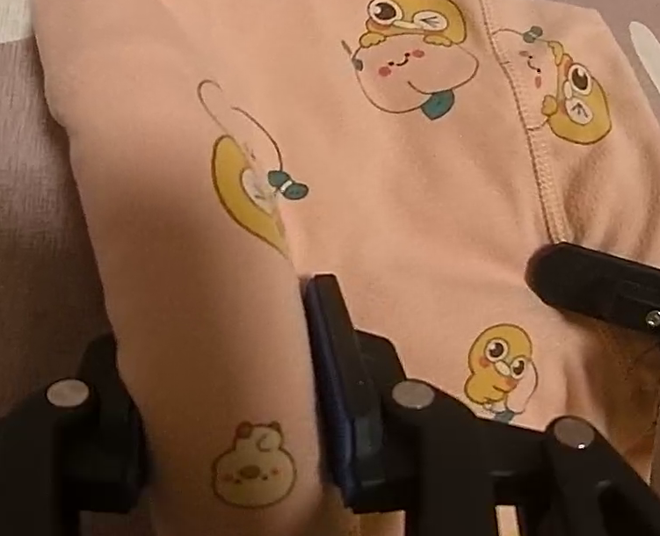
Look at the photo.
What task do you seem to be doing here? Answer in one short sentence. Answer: I seem to be handling a piece of clothing, perhaps to fold or arrange it.
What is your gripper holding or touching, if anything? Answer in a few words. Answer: Part of a peach garment
Estimate the true distance between the spot at (79, 39) and the peach baby garment at (333, 128). No need to be exact. Say it as you would aloud. Answer: sixty-eight millimetres
camera to the spot at (239, 40) distance pls
No need to be exact. Say it as you would aloud. Answer: one hundred twenty-six millimetres
What is the distance between the camera and the peach baby garment at (333, 128)? No need to be exact. Say it as you would aloud. Answer: one hundred thirty-seven millimetres
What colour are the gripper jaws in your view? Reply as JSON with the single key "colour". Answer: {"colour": "black"}
From where this photo was taken, how far away is the spot at (79, 39)? No need to be exact. Say it as you would aloud. Answer: ninety-seven millimetres
